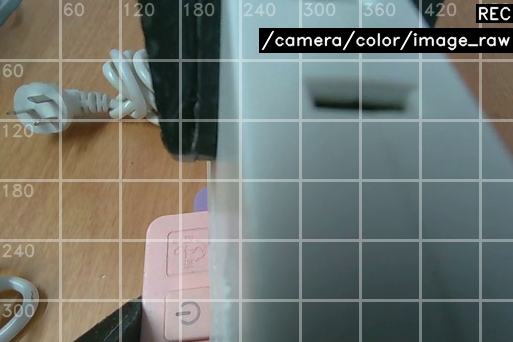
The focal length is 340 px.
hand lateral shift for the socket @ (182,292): left 2 cm
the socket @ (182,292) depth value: 9 cm
